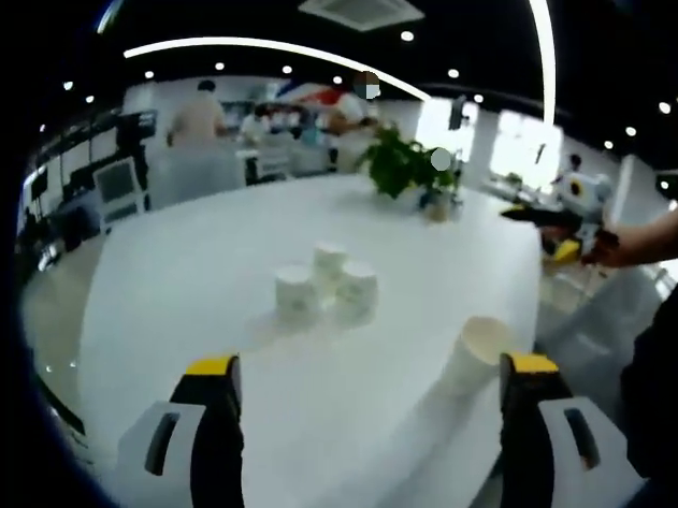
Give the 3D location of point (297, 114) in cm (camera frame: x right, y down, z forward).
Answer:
(-106.4, -325.4, 458.7)

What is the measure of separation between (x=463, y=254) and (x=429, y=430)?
50.2cm

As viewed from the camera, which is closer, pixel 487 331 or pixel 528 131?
pixel 487 331

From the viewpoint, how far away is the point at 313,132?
4.038 metres

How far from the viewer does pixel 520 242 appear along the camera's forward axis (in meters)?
0.714

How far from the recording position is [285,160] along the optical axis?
264.4 cm

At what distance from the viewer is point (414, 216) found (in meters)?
0.804

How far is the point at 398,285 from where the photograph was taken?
429 mm

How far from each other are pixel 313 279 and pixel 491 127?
560.5cm

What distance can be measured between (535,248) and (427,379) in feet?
2.737

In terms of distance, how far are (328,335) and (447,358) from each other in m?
0.176

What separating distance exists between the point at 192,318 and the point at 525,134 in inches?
224.35

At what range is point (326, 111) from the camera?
193.02 inches

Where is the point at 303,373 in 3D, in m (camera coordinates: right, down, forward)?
(-0.047, 0.147, 0.256)

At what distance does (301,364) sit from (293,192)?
32.04 inches

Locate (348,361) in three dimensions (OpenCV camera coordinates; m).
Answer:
(0.010, 0.140, 0.276)

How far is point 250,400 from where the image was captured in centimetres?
21.3

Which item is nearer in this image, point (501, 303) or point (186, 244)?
point (501, 303)

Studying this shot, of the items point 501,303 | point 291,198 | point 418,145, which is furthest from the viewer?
point 291,198

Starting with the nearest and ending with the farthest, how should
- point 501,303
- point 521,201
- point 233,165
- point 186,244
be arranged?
point 501,303 → point 186,244 → point 233,165 → point 521,201

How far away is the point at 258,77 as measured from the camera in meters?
3.701

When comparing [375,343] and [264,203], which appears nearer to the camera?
[375,343]

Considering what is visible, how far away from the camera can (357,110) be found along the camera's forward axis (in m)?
1.424
